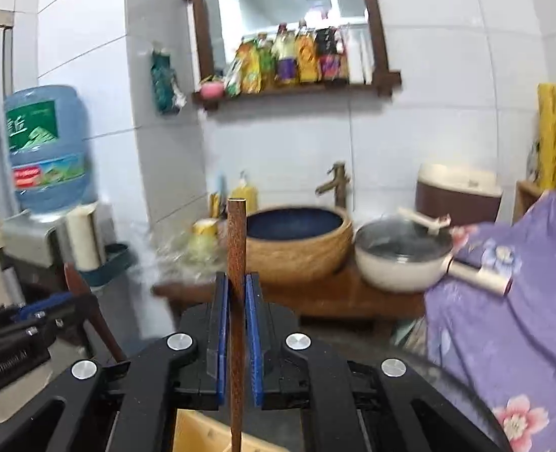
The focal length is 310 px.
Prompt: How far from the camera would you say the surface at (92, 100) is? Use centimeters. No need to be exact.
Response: 81 cm.

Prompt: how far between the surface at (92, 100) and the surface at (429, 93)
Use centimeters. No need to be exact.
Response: 116 cm.

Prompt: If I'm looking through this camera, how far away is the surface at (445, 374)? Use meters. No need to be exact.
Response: 0.48 m.

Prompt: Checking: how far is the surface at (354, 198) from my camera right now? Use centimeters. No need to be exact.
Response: 114 cm.

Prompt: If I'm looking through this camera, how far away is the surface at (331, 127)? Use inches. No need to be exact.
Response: 42 in.

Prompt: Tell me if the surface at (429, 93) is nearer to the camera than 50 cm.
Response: Nope.

